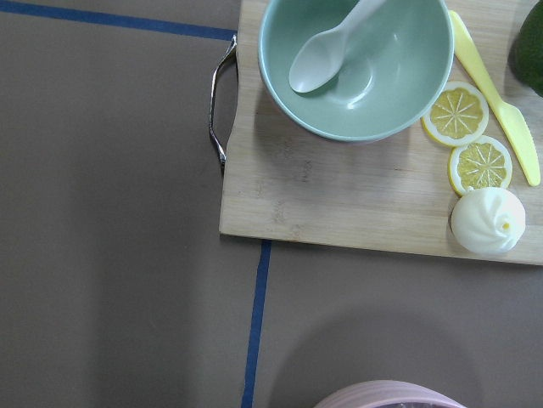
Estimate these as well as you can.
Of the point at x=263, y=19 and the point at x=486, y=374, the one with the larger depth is the point at x=486, y=374.
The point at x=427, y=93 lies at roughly 28 cm from the camera.
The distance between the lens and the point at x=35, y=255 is 35 cm.
